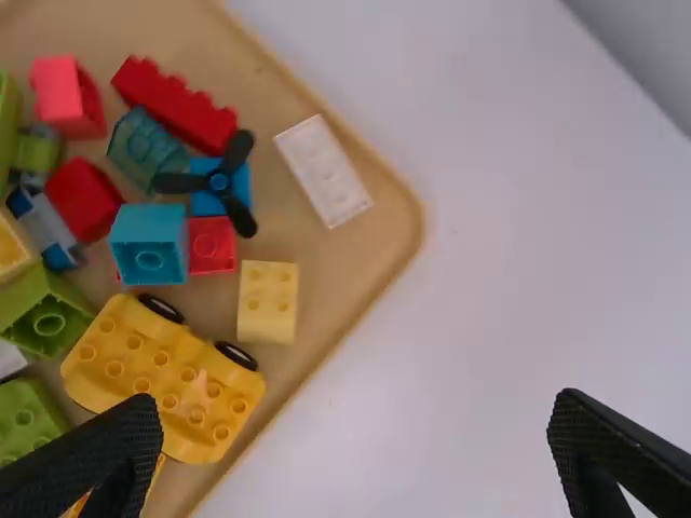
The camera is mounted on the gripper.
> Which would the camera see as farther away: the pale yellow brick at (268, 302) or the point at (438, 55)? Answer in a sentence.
Checking the pale yellow brick at (268, 302) against the point at (438, 55), the farther from the camera turns out to be the point at (438, 55).
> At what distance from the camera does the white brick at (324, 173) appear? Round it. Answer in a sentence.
The distance between the camera and the white brick at (324, 173) comes out to 0.25 metres.
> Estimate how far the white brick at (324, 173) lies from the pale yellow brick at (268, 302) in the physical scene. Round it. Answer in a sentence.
The actual distance between the pale yellow brick at (268, 302) and the white brick at (324, 173) is close to 0.08 metres.
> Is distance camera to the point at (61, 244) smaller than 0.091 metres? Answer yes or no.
No.
